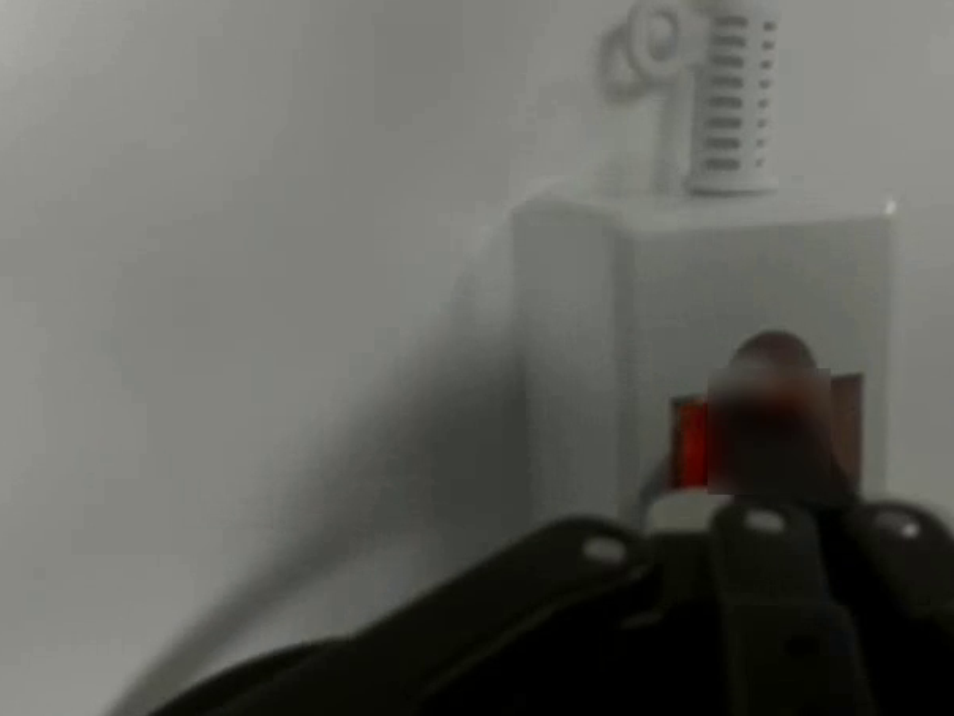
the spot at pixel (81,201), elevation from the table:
0.0cm
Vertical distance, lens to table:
18.4cm
